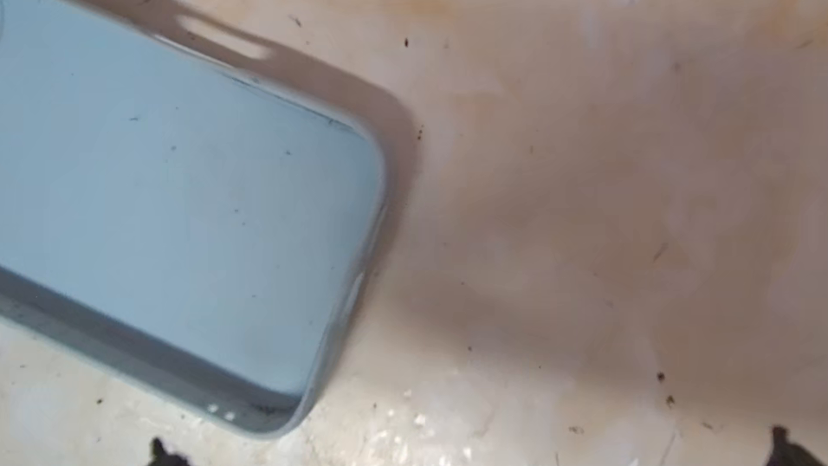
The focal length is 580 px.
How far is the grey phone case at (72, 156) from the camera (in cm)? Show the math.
True size: about 7.4 cm
Edge pixels: (5, 317), (127, 26)
Apparent size = sqrt((127 - 5)^2 + (317 - 26)^2) = 316 px
Depth = focal length * true size / apparent size = 580 * 7.4 / 316 = 13.6 cm
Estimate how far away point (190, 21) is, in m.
0.141
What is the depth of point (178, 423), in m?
0.146
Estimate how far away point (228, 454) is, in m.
0.144
